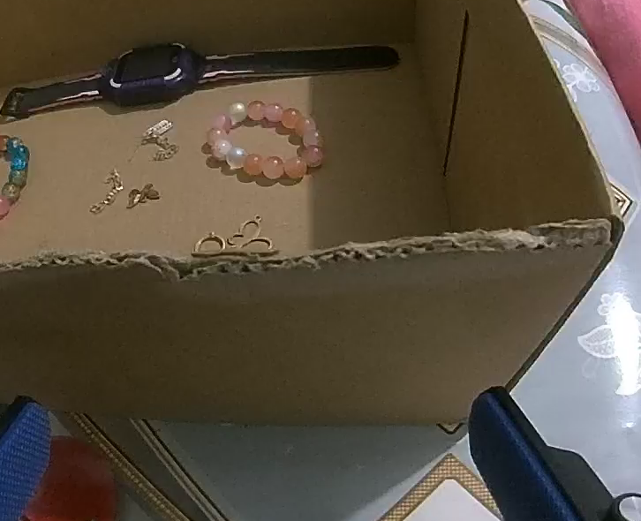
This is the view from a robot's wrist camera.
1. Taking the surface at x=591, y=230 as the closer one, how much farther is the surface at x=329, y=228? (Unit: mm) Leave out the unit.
144
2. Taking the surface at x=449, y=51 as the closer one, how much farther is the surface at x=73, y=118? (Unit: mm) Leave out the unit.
74
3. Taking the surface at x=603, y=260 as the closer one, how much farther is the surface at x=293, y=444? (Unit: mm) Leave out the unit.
90
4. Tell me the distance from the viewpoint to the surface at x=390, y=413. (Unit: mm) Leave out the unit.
168
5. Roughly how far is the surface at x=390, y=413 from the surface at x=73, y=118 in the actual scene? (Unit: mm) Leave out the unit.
235
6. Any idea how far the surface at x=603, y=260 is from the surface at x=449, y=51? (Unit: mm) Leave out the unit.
141
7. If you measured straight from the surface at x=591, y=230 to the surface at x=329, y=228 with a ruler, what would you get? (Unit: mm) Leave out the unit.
150
